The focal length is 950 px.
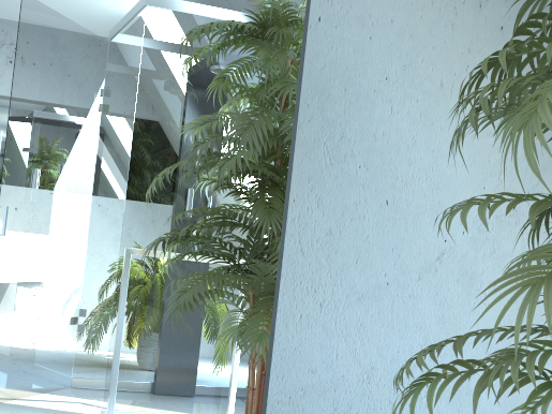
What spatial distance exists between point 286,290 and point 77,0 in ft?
2.99

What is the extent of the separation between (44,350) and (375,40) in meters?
1.21

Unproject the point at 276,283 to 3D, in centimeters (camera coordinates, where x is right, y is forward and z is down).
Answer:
(0, 254, 21)

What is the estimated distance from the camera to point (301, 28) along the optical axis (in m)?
2.57

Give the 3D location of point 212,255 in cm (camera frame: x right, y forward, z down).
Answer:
(-17, 248, 13)

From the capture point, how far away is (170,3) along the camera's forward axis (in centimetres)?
245

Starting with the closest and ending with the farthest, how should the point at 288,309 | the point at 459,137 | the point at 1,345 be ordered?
1. the point at 459,137
2. the point at 1,345
3. the point at 288,309

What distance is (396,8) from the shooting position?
265 cm

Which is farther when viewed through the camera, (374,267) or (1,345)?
(374,267)

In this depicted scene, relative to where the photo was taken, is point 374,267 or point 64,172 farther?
point 374,267

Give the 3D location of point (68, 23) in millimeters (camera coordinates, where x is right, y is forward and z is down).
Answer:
(-513, 2358, -453)

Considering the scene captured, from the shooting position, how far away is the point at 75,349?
2351 mm

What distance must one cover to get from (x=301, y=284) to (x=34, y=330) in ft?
2.32

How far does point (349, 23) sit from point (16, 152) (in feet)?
3.13

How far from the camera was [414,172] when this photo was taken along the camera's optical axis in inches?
105

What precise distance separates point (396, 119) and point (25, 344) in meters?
1.16

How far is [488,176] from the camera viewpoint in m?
2.75

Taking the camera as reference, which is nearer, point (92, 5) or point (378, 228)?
point (92, 5)

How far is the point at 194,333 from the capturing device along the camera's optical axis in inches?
96.8

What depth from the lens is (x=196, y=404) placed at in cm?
246

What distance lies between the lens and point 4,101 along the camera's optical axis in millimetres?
2303

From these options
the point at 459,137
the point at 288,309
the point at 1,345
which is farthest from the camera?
the point at 288,309

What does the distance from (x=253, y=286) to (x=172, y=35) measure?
684 mm
